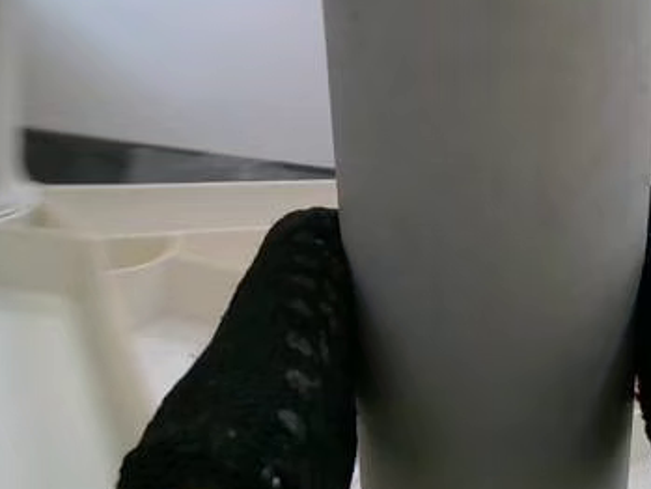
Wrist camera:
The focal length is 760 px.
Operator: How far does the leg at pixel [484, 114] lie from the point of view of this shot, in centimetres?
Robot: 6.6
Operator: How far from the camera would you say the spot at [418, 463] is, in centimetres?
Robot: 8.5
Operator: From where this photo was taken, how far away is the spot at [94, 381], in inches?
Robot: 10.9
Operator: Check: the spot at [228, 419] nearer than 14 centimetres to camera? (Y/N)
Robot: Y
